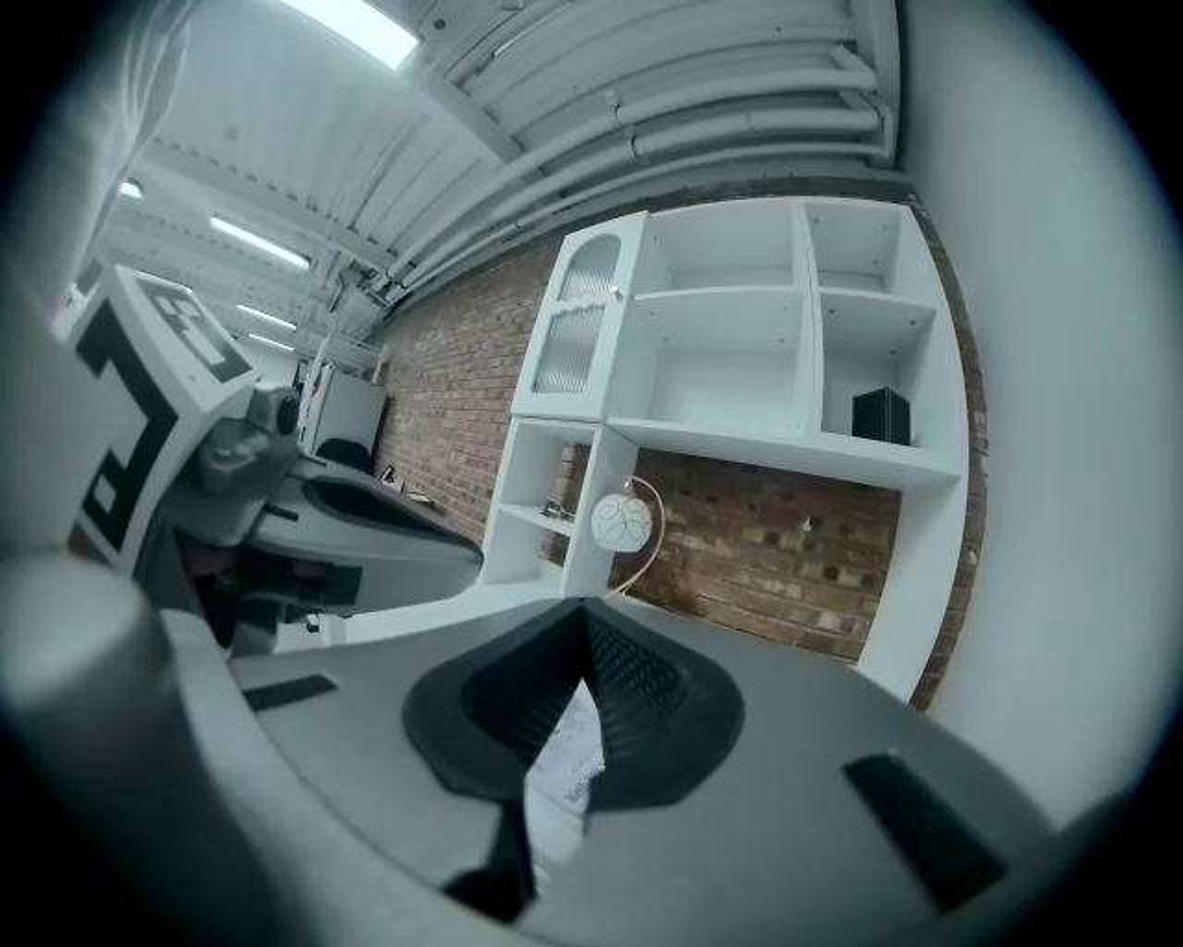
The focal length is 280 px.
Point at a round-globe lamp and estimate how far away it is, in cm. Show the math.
Location: (623, 522)
Opposite edges: (603, 496), (639, 550)
Apparent size = sqrt((639 - 603)^2 + (550 - 496)^2) = 65 px
Real size: about 13.2 cm
Distance = focal length * real size / apparent size = 280 * 13.2 / 65 = 56.9 cm
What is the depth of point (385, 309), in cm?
268.5
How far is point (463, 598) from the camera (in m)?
0.642
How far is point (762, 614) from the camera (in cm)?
60.8
